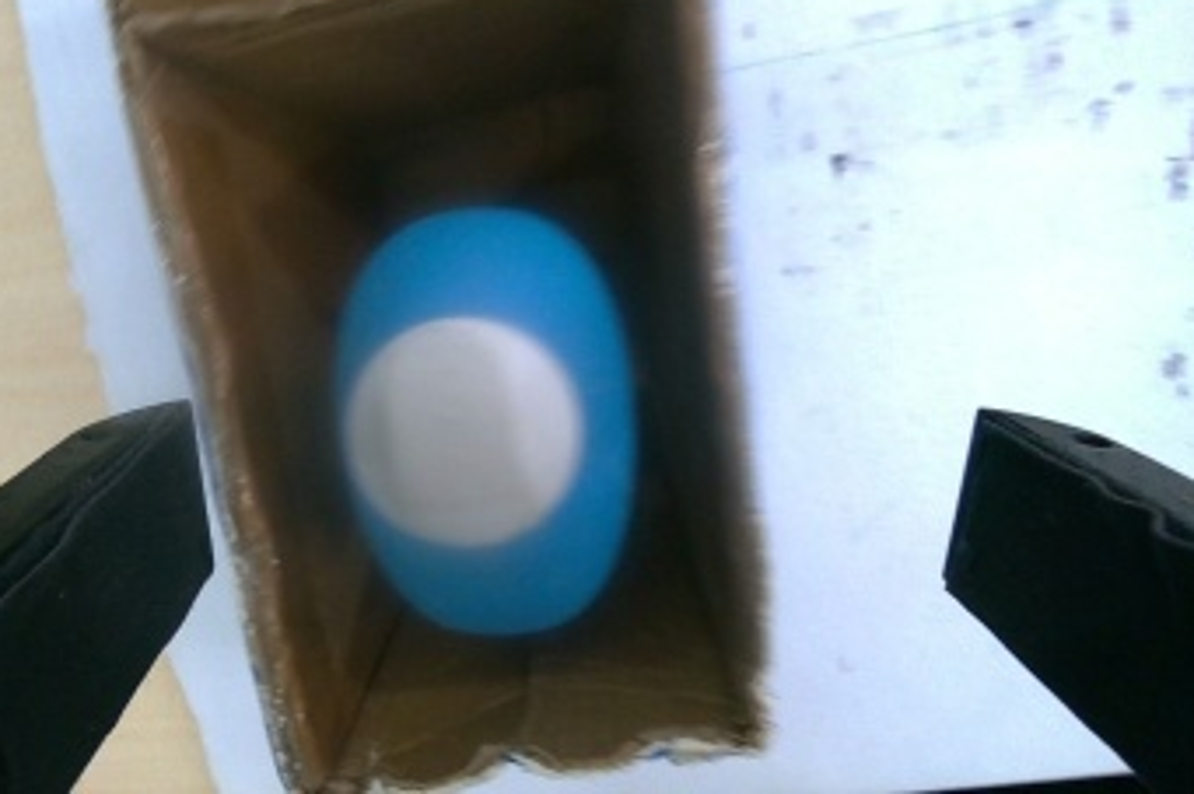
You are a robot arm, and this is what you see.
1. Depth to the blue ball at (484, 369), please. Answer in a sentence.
The range from the camera to the blue ball at (484, 369) is 0.108m.
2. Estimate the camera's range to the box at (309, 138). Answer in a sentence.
The estimated depth of the box at (309, 138) from the camera is 0.219m.
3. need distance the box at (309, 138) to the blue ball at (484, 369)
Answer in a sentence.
Taking depth into account, the box at (309, 138) and the blue ball at (484, 369) are 0.141m apart.
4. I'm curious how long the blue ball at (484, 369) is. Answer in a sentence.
The length of the blue ball at (484, 369) is about 0.076m.
